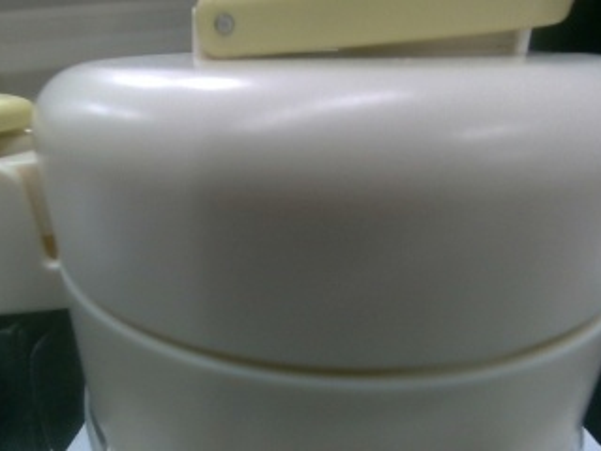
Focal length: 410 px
The distance from the camera to the spot at (30, 305) comes out to 6.1cm.
The depth at the spot at (36, 267) is 5.9cm.
The distance from the camera to the spot at (6, 419) comes out to 6.2cm.
The depth at the spot at (12, 85) is 108.3cm.
Seen from the camera, the spot at (27, 341) lies at a depth of 6.0cm.
